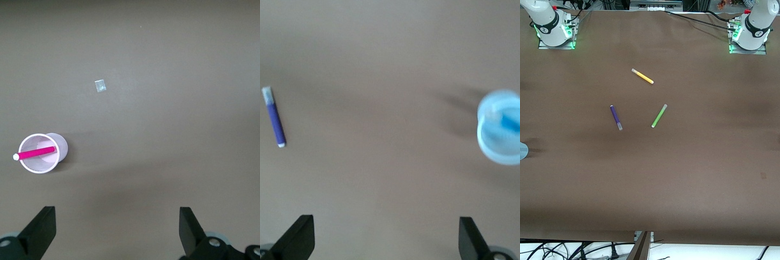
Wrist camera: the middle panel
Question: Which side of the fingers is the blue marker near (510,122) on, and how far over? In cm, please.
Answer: From here, 19.4 centimetres right.

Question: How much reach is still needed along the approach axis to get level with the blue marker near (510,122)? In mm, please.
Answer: The blue marker near (510,122): 264 millimetres.

